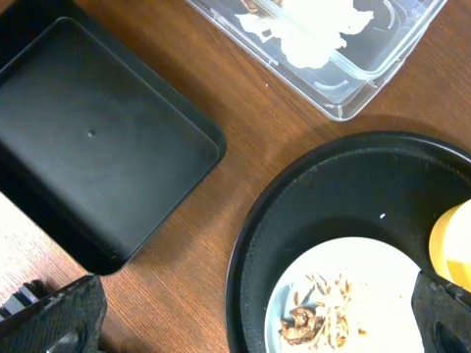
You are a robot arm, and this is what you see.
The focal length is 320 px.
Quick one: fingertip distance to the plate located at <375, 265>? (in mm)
287 mm in a straight line.
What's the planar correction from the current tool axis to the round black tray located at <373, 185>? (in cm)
Shift 13 cm to the right and 10 cm down.
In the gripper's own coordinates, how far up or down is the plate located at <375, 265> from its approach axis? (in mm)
The TCP, moving up or down in the end effector's frame to center on the plate located at <375, 265>, needs to go 166 mm down.
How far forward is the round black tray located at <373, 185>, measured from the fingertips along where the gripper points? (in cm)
Still 25 cm.
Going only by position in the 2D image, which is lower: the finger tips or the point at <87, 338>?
In the 2D image, the point at <87, 338> appears lower than the finger tips.
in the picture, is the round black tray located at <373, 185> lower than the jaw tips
No.
